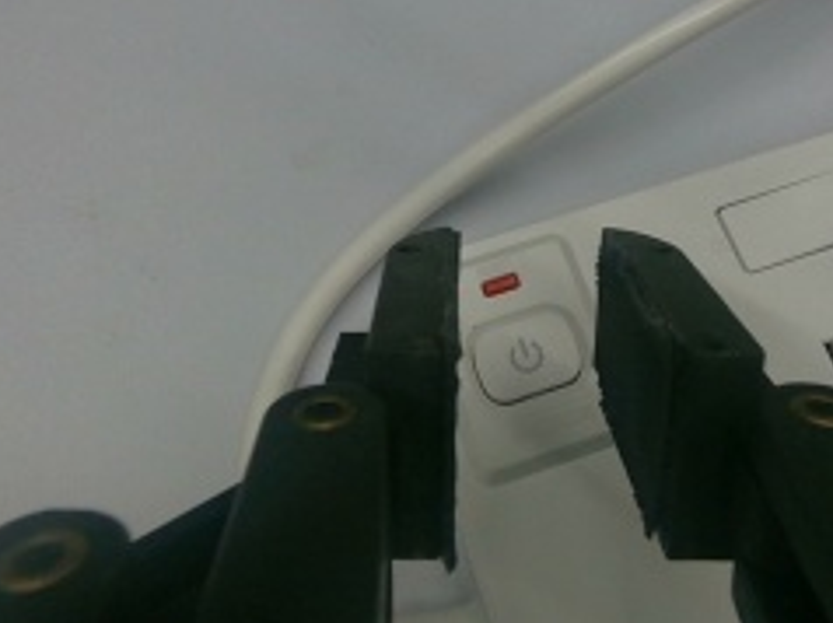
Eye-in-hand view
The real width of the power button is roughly 0.02 m.
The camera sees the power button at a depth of 0.13 m.
